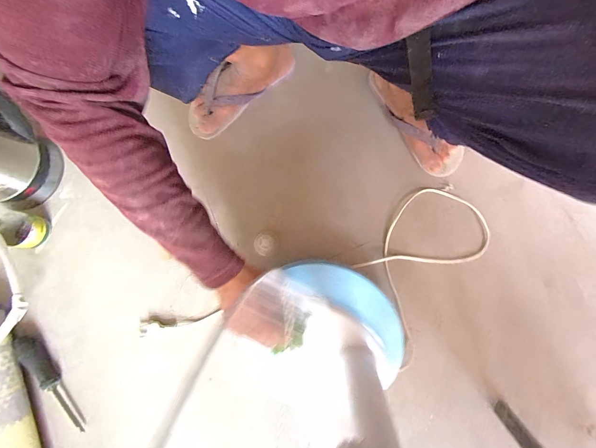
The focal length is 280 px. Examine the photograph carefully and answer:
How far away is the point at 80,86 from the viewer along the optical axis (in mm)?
230

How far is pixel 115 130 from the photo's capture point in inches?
10.26

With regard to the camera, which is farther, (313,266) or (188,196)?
(313,266)

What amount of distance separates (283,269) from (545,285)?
474mm

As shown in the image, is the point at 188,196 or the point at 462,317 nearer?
the point at 188,196

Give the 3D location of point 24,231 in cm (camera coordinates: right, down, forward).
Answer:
(-49.2, 1.4, 50.3)

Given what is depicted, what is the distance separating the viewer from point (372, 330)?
43.1 cm

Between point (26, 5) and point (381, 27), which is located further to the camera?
point (381, 27)

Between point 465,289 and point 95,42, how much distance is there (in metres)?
0.603

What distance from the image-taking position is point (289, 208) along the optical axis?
553 millimetres

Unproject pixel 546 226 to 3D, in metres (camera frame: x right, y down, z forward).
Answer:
(0.451, 0.005, 0.514)

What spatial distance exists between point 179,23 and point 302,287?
369 mm

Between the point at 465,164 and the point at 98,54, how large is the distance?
564 millimetres

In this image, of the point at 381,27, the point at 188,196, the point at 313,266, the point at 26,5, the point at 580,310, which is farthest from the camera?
the point at 580,310

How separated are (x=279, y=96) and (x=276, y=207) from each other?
9.03 inches

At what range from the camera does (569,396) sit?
0.473 metres

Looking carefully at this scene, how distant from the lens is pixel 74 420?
45.5 cm

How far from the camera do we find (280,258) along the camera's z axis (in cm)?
52.2

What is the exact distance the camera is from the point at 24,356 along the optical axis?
44.8 cm

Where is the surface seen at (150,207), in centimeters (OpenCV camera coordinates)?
(-15.2, -1.7, 28.8)

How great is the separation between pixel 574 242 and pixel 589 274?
0.197ft

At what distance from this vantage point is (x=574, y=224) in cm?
51.0

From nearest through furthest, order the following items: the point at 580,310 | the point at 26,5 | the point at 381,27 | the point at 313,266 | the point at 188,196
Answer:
the point at 26,5 < the point at 381,27 < the point at 188,196 < the point at 313,266 < the point at 580,310
